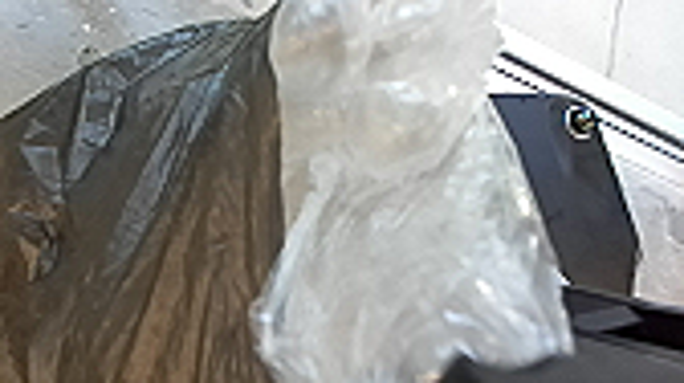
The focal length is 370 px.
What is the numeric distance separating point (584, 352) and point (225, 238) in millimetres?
117

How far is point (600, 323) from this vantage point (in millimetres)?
145

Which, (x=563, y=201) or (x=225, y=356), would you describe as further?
(x=563, y=201)

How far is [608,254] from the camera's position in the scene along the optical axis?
51.5 cm

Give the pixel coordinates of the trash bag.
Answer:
[164, 226]

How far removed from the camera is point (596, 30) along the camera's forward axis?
1.088 m

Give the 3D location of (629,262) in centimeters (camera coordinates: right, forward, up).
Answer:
(40.9, 52.5, -10.1)

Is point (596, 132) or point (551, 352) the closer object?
point (551, 352)

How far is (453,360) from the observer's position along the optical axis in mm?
84

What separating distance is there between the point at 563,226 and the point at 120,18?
0.811m

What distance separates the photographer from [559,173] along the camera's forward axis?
529 mm

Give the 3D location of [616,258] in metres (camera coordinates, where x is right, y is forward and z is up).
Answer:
(0.387, 0.519, -0.094)

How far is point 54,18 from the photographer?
0.640m

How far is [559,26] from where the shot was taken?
1052 mm

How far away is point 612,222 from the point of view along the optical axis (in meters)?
0.528

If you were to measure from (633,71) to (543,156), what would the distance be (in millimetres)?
866

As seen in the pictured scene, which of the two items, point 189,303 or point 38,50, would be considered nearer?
point 189,303

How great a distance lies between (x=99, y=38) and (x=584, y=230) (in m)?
0.843
